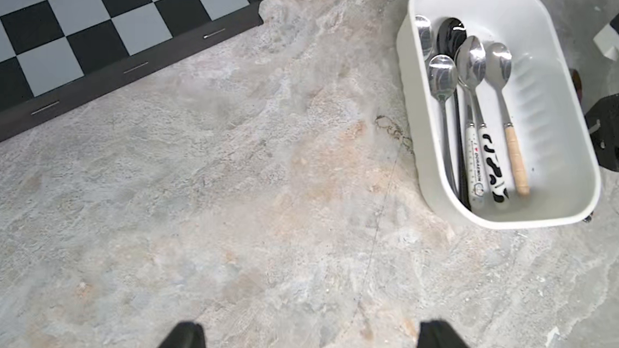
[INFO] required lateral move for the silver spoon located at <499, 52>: right
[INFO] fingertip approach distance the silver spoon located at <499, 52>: 0.353 m
